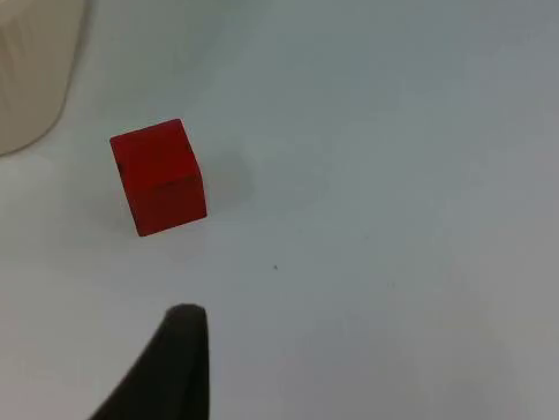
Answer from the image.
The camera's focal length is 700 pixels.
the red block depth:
43.8 cm
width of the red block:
4.9 cm
